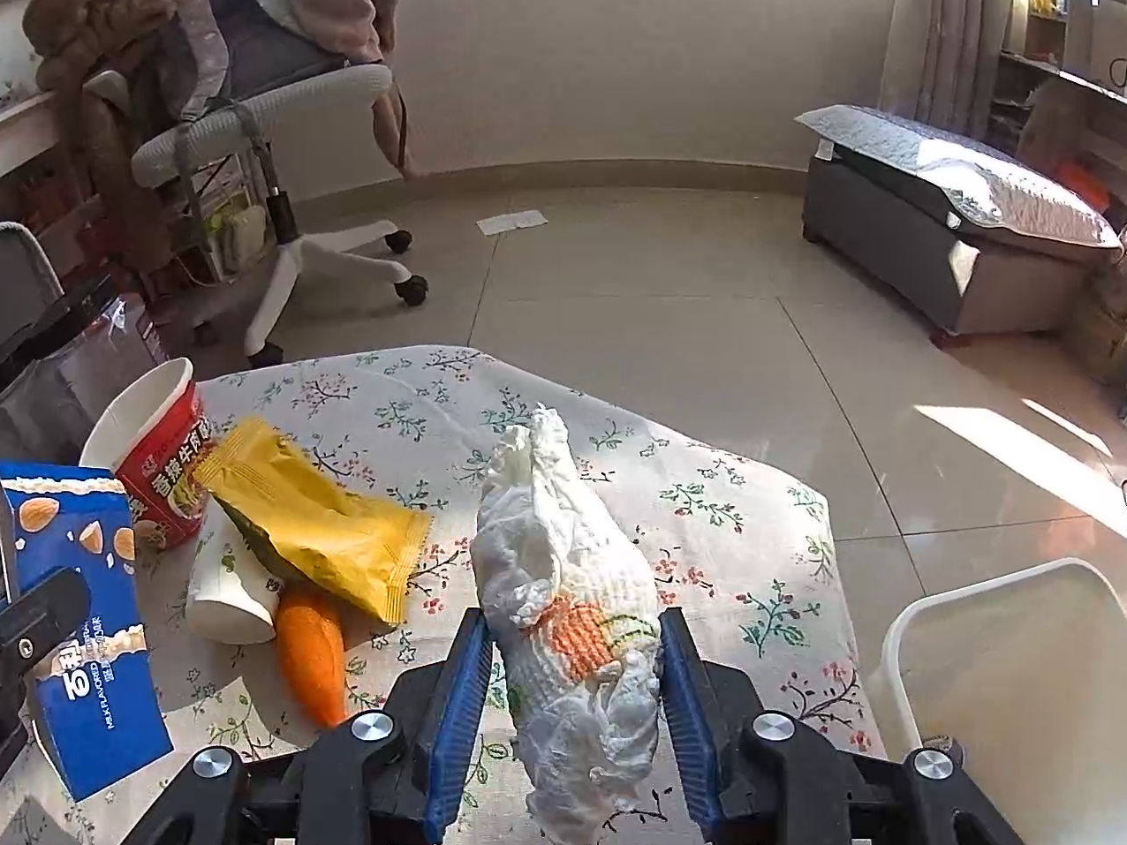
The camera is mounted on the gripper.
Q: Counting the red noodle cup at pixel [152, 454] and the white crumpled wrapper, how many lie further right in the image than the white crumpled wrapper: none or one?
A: none
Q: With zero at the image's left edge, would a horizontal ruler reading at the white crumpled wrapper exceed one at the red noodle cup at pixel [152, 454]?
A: yes
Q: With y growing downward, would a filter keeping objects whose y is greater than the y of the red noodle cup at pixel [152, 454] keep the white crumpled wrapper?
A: yes
